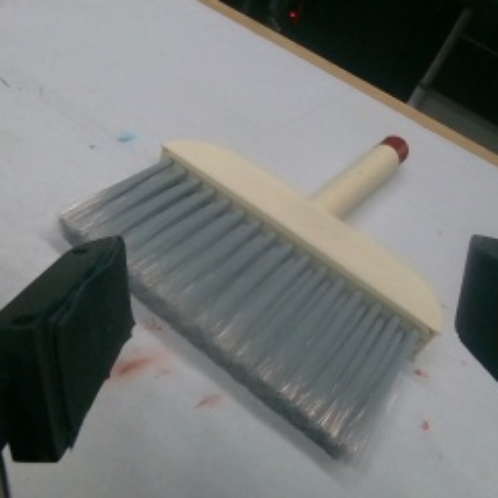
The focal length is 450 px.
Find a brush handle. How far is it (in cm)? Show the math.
Location: (370, 171)
Edge pixels: (352, 164), (374, 190)
Apparent size = sqrt((374 - 352)^2 + (190 - 164)^2) = 34 px
True size: about 2.1 cm
Depth = focal length * true size / apparent size = 450 * 2.1 / 34 = 27.8 cm
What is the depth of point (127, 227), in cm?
19.1
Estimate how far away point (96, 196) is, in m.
0.199
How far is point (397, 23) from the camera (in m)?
1.601
